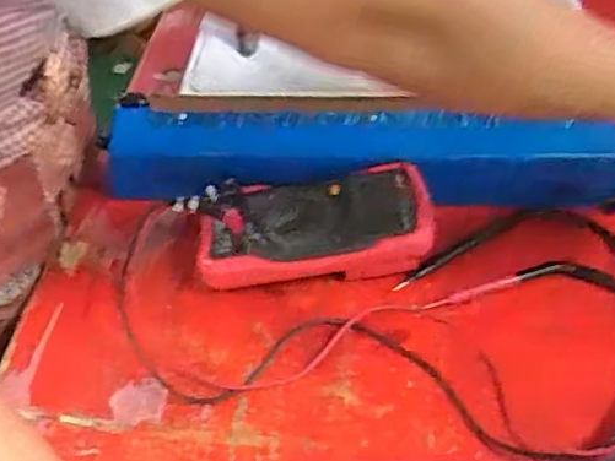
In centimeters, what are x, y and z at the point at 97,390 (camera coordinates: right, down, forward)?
(-16.2, 12.4, 53.6)

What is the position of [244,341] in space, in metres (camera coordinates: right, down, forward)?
(-0.050, 0.089, 0.554)

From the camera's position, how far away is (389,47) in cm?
33.9

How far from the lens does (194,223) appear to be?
0.59 m

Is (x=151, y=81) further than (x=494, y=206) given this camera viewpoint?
Yes

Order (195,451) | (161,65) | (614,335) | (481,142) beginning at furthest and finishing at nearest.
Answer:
(161,65) > (481,142) > (614,335) > (195,451)

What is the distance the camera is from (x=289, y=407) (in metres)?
0.51

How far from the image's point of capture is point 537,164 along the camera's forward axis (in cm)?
61.7

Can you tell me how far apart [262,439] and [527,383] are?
0.21 meters

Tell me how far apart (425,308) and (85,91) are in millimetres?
378

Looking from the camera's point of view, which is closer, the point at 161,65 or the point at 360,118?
the point at 360,118

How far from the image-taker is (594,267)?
58.8 cm

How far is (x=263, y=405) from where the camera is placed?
1.695 ft

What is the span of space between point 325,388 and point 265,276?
0.10 m

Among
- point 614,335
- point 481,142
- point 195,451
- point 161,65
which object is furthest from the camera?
point 161,65

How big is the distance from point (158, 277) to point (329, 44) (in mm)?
328

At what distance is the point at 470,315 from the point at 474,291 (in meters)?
0.02

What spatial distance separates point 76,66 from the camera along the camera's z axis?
2.127 feet

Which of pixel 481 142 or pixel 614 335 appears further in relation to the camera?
pixel 481 142

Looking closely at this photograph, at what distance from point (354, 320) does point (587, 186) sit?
0.830ft

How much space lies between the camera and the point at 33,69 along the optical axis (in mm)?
545

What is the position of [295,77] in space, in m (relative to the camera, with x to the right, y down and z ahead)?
(-0.013, -0.160, 0.724)

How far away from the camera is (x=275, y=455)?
492 millimetres
